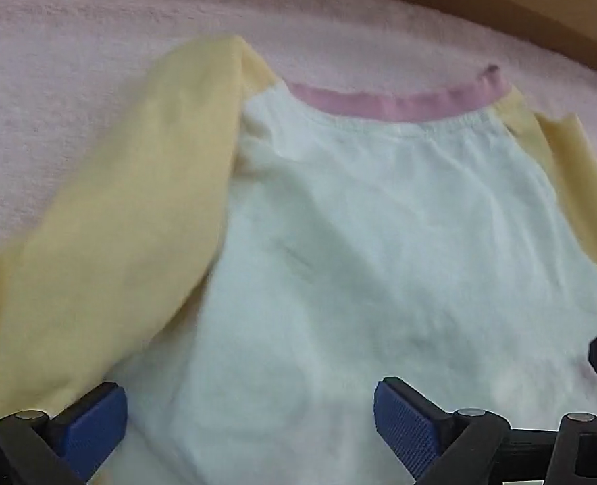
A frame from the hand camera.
Question: What's the z-distance of point [447, 238] from the camera?
A) 185 mm B) 276 mm C) 125 mm D) 84 mm
Answer: A) 185 mm

Question: What's the z-distance of point [569, 379] from the camera?
A) 178 mm B) 279 mm
Answer: A) 178 mm

Question: What's the z-distance of point [171, 352] from the camera?
A) 282 mm B) 141 mm C) 566 mm
Answer: B) 141 mm

Question: What's the z-distance of point [40, 456] from the camera?
A) 16 mm B) 34 mm C) 74 mm
Answer: C) 74 mm

Question: What's the z-distance of point [22, 142] from the camera?
A) 20 mm B) 152 mm C) 39 mm D) 77 mm
Answer: B) 152 mm

Question: What's the z-distance of point [553, 144] from the camera?
A) 401 mm B) 232 mm
Answer: B) 232 mm

Question: So how far away from us is point [511, 344] in this picture?
A) 169 mm B) 79 mm
Answer: A) 169 mm

